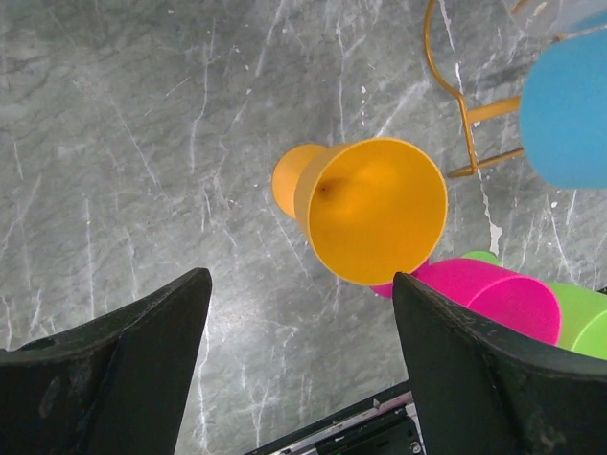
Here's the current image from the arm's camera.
Given 600 mm, is point column 77, row 180 nearer the camera than that?
[A] No
[B] Yes
[B]

Range to the bench at column 113, row 142?
[A] 321 mm
[B] 161 mm
[C] 1284 mm
[D] 642 mm
[A]

Which is nearer to the camera, would you say: the empty orange goblet at column 377, row 209 or point column 215, row 30?
[A] the empty orange goblet at column 377, row 209
[B] point column 215, row 30
[A]

I want to know how far point column 202, row 342 is from the camera.
[A] 374 mm
[B] 187 mm
[C] 749 mm
[A]

Which is at a greater distance from the camera, point column 76, row 307 or point column 395, row 269?
[A] point column 395, row 269
[B] point column 76, row 307
[B]

What's the camera's distance to point column 500, row 379?
[A] 73 mm
[B] 39 mm
[C] 137 mm
[A]

Does point column 187, row 52 fall at a range of less than 720 mm from the camera?
[A] No
[B] Yes
[B]

